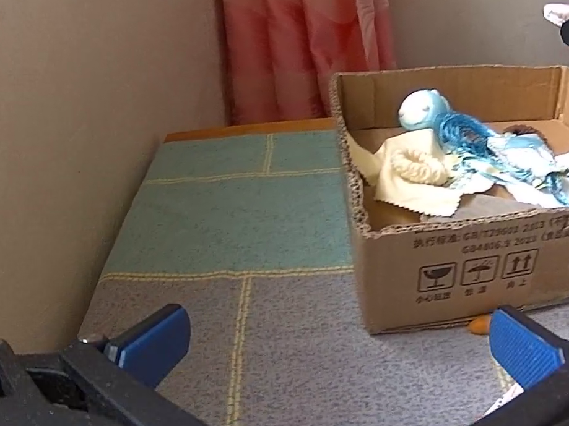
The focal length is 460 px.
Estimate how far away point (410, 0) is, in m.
1.154
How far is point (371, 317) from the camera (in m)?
0.249
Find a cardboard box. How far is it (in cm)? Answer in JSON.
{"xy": [418, 274], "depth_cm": 23.2}
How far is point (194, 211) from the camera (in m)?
0.368
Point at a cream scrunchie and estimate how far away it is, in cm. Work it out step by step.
Position in the image: (415, 166)
Edges: (390, 162), (447, 171)
Size in the image = √((447 − 390)² + (171 − 162)²) = 58 px
True size ≈ 4.3 cm
Distance from the camera = focal length × true size ÷ size in the image = 460 × 4.3 ÷ 58 = 34.1 cm
